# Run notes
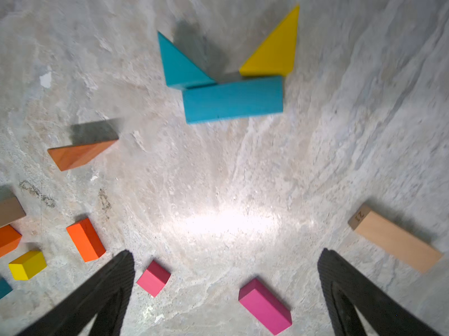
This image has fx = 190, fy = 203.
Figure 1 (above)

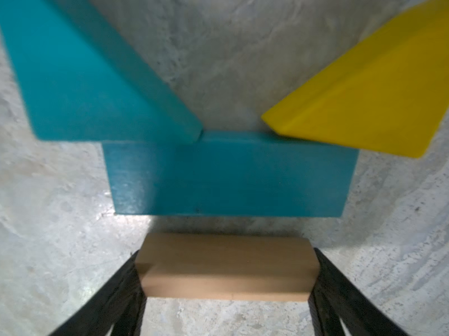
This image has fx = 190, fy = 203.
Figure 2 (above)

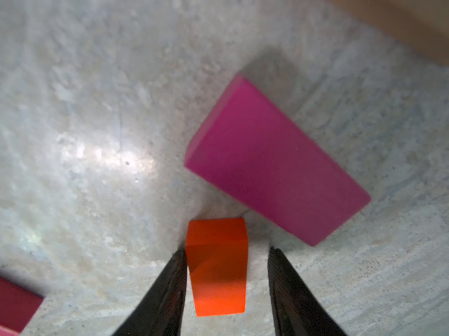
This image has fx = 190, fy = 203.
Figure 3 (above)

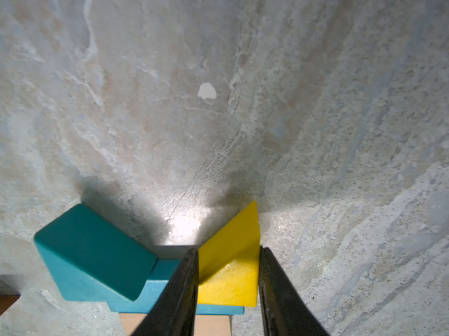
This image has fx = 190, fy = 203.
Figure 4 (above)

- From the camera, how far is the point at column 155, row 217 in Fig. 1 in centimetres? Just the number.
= 22.4
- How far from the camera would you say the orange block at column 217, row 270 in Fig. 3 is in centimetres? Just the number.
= 8.4
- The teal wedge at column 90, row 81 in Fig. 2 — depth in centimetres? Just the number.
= 4.6
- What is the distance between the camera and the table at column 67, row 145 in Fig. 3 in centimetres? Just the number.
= 6.5
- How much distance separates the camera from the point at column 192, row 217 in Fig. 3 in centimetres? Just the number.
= 8.4
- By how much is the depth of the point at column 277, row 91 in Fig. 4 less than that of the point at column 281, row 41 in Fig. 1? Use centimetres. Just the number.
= 6.6
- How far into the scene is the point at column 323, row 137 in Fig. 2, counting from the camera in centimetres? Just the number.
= 5.6
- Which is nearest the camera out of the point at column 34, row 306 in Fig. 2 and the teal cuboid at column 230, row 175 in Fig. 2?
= teal cuboid at column 230, row 175 in Fig. 2
